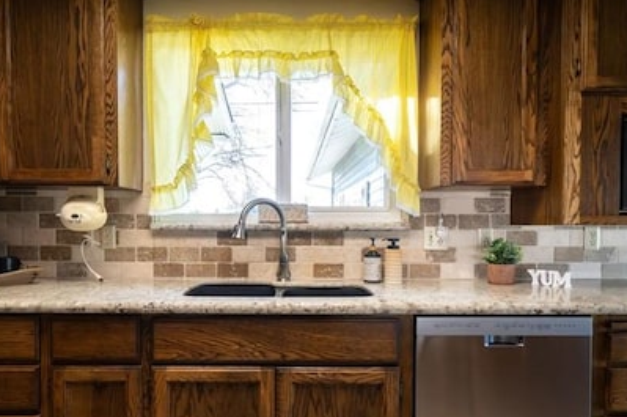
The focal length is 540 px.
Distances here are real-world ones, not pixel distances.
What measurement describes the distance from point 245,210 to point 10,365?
1.06 meters

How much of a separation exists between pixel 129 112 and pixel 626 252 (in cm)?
237

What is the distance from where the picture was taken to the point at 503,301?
1.92m

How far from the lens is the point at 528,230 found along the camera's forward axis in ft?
8.47

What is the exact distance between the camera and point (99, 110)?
2.17 metres

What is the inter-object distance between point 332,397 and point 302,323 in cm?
28

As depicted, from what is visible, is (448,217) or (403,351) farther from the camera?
(448,217)

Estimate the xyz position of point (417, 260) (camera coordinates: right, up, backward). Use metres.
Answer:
(0.49, -0.25, -2.57)

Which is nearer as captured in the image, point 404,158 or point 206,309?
point 206,309

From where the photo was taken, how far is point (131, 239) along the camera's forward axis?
2.53 metres

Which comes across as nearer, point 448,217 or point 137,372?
point 137,372

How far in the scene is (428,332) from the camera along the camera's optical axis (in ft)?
6.13

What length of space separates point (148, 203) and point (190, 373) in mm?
996

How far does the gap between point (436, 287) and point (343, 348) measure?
0.62 meters

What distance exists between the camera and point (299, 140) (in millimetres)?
2642

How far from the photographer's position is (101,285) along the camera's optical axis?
229cm

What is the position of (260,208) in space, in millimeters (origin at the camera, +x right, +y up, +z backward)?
(-258, -3, -2569)

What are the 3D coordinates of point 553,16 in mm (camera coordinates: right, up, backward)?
(954, 759, -2223)

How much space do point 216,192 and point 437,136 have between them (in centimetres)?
107

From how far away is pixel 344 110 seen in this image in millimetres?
2563

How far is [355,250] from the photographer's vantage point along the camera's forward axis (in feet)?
8.39
